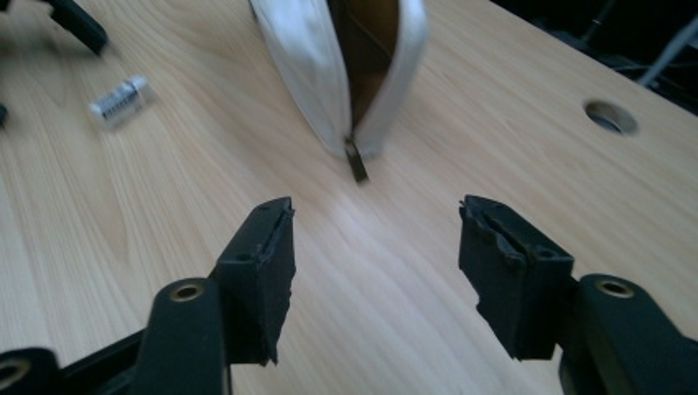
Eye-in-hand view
Measured in 3D, the distance from the eraser at (119, 101) to the point at (507, 140) is 29 centimeters.
Measured in 3D, the distance from the point at (356, 255) to the point at (323, 175) is 6 centimeters.
Measured in 3D, the distance from the point at (55, 73) to the point at (544, 272) is 35 centimeters.
Measured in 3D, the distance from the point at (512, 45) to the point at (631, 45) is 210 centimeters.
Measured from the camera, the farther of the point at (512, 45) and the eraser at (119, 101) is the point at (512, 45).
